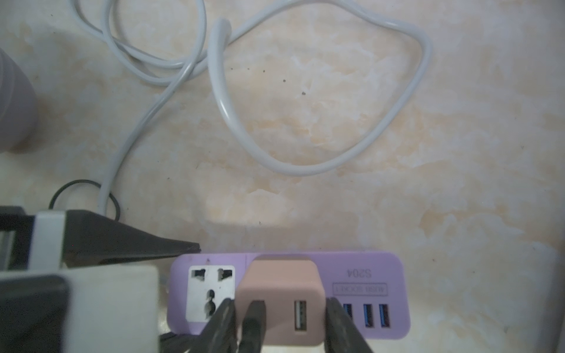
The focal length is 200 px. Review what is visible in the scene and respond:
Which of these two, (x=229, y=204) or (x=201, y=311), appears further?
(x=229, y=204)

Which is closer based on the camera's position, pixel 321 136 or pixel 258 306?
pixel 258 306

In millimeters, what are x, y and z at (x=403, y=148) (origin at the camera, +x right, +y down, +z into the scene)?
(103, -28, 165)

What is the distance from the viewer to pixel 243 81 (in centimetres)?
19.2

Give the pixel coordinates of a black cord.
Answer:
(80, 181)

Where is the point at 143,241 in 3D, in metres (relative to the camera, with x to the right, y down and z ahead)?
(-0.082, 0.032, 0.119)

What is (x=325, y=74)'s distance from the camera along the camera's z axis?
184mm

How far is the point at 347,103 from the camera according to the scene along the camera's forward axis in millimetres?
177

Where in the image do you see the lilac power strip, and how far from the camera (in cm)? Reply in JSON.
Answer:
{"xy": [367, 269], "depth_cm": 11.6}

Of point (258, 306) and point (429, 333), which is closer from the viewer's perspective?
point (258, 306)

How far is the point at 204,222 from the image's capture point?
0.172m

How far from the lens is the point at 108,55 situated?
8.45 inches

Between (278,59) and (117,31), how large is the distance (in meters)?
0.187

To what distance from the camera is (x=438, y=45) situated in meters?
0.178

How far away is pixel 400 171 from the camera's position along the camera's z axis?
0.533 ft

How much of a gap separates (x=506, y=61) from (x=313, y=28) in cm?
16.9

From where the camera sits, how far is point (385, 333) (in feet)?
0.357

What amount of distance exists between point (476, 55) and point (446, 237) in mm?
151

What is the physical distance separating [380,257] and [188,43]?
25.2cm
